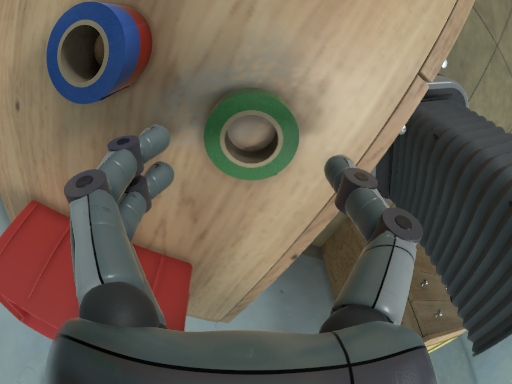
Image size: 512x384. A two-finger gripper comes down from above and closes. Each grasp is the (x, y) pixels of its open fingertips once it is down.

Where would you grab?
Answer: [[191, 134], [310, 132]]

